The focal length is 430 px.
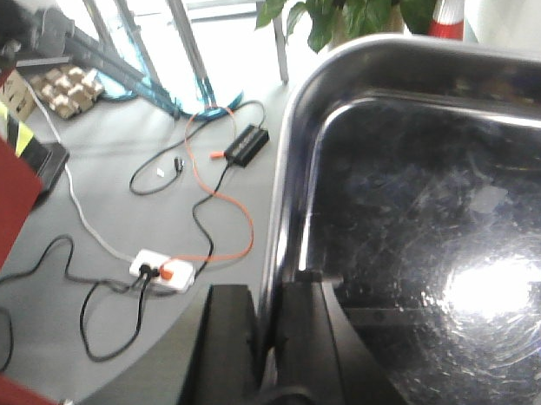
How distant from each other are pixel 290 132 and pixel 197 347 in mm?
89

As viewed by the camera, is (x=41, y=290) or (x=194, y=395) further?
(x=41, y=290)

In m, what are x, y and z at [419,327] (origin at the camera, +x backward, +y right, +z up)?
(-0.149, 0.050, -0.042)

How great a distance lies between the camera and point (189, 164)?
1.633 m

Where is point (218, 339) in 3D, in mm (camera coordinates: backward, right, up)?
(-97, -12, -30)

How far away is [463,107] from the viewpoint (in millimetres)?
174

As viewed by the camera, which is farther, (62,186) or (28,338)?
(62,186)

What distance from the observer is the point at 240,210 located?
1.465m

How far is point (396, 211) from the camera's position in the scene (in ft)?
0.504

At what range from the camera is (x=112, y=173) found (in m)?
1.683

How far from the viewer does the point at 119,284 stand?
1424 millimetres

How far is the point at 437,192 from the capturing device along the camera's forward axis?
0.156m

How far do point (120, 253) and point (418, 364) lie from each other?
1386 mm

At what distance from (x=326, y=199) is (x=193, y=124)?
5.525 feet

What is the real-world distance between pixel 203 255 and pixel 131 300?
0.256m

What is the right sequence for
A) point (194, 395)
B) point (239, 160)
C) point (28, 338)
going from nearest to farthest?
point (194, 395) → point (28, 338) → point (239, 160)

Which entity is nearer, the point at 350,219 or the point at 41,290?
the point at 350,219

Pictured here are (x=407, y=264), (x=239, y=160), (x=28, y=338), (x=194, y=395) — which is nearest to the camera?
(x=194, y=395)

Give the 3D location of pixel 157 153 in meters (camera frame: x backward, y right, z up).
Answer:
(-1.703, -0.452, 0.195)

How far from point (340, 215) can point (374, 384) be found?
87 mm

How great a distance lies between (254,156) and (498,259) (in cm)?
152.1

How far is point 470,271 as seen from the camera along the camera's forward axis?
0.494 feet

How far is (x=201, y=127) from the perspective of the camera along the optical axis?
174.2cm
